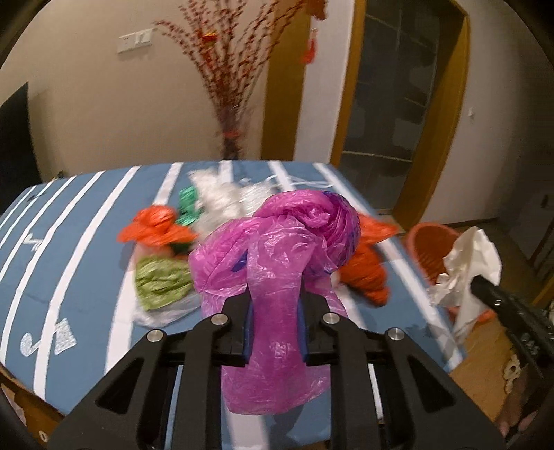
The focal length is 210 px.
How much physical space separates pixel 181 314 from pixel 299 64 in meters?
0.968

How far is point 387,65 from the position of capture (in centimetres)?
100.0

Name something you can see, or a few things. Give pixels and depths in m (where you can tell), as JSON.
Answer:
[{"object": "pink bag", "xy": [277, 249], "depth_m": 0.109}, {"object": "table", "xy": [69, 242]}]

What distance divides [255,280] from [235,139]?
0.608m

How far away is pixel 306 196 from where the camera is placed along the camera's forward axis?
0.434 ft

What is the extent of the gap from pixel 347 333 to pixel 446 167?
1902 millimetres

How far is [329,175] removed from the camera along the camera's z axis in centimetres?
54.7

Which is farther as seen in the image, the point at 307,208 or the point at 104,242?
the point at 104,242

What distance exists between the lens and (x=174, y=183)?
1.420 ft

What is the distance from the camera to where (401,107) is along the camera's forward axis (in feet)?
3.992

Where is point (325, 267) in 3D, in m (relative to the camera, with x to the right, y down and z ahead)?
(0.029, 0.025, 0.123)

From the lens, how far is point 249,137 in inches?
36.37

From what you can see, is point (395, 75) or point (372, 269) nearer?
point (372, 269)

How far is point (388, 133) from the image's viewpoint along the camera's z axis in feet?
4.408

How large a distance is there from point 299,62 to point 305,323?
3.223 feet

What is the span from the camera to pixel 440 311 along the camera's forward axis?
229 mm

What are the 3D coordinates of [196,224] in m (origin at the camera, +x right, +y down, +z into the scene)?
(-0.106, -0.001, 0.268)

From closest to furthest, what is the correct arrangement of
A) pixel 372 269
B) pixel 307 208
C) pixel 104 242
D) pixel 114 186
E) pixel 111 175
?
pixel 307 208 < pixel 372 269 < pixel 104 242 < pixel 114 186 < pixel 111 175
